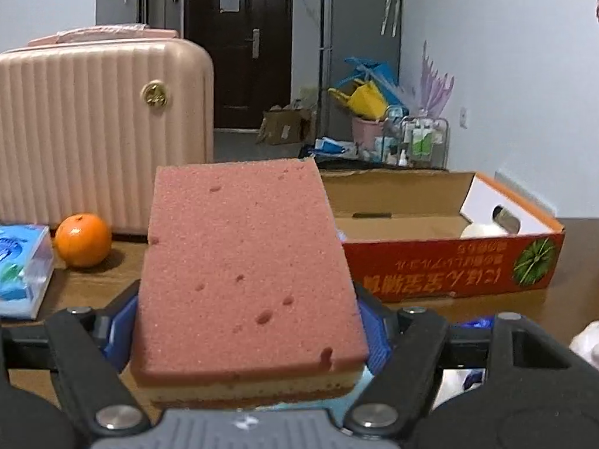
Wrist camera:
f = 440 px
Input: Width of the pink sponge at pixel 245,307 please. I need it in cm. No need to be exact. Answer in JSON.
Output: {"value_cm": 7}
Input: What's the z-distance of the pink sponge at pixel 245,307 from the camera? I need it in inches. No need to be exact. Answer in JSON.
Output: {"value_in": 5}
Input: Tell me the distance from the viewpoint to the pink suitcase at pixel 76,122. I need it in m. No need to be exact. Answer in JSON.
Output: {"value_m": 0.48}
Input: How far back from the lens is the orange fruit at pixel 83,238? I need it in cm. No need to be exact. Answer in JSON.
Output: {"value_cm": 44}
